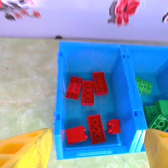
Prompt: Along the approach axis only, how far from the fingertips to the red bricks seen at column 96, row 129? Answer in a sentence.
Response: The forward offset of the red bricks seen at column 96, row 129 from the gripper's fingertips along the approach axis is 161 millimetres.

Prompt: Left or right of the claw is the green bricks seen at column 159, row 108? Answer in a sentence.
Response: In this image, the green bricks seen at column 159, row 108 sits on the gripper's right.

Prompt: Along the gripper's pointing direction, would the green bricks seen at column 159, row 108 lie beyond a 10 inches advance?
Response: no

